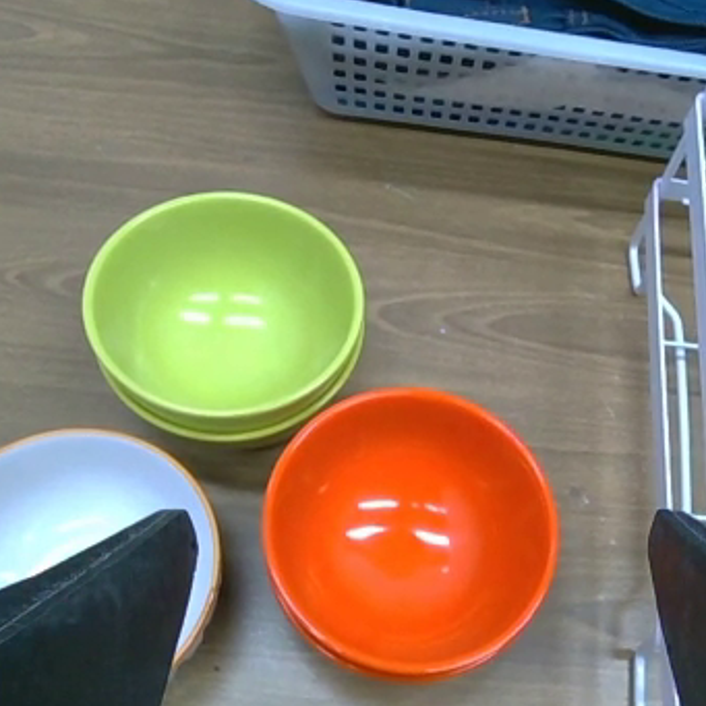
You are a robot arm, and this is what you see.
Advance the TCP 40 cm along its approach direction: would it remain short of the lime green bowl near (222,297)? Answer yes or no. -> No
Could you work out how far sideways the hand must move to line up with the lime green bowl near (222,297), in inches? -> Close to 3.8 in left.
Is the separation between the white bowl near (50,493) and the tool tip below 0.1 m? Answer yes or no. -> No
